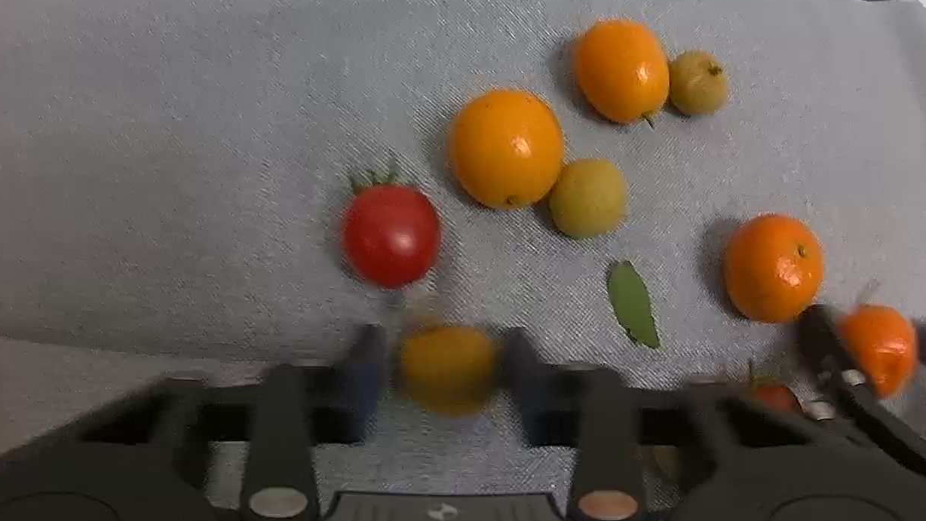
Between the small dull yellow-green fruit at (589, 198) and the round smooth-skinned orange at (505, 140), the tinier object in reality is the small dull yellow-green fruit.
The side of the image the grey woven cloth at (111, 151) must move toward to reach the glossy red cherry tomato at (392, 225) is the right.
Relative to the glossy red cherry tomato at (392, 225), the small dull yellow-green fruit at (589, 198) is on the right in the image.
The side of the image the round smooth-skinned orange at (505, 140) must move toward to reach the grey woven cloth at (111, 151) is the left.
